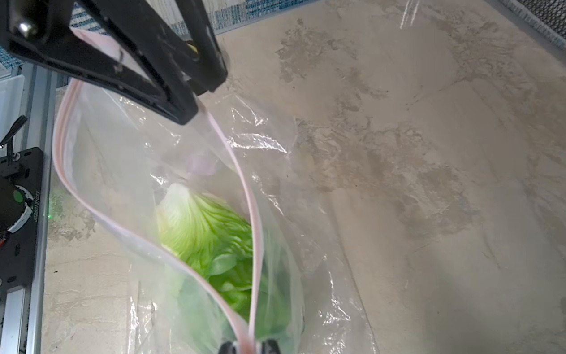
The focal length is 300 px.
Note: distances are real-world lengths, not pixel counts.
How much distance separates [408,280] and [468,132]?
0.20 metres

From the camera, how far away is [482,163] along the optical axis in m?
0.39

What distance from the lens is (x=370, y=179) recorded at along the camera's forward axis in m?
0.38

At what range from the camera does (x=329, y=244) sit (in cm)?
33.3

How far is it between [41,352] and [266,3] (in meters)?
0.64

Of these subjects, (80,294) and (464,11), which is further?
(464,11)

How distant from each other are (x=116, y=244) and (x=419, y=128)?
1.315 feet

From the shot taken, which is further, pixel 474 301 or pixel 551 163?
pixel 551 163

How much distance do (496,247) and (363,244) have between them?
130mm

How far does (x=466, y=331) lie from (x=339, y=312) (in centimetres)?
11.2

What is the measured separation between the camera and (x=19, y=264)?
0.32 metres

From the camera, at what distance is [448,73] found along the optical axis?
1.512 feet

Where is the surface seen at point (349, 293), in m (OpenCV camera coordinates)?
(0.065, 0.109, 0.308)

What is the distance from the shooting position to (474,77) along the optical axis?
17.98 inches

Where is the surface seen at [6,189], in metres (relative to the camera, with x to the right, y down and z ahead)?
(-0.333, 0.014, 0.324)

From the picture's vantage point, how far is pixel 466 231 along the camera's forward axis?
34.2 centimetres

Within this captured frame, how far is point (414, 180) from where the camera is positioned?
37.5 centimetres

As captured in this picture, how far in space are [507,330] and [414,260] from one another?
0.296 ft

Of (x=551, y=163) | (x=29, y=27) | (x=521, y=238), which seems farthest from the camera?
(x=551, y=163)

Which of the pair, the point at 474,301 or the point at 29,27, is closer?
the point at 29,27

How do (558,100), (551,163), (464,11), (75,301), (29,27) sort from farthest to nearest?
(464,11) → (558,100) → (551,163) → (75,301) → (29,27)

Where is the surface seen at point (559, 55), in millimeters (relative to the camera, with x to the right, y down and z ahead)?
(371, -152, 472)

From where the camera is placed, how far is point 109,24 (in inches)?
4.37
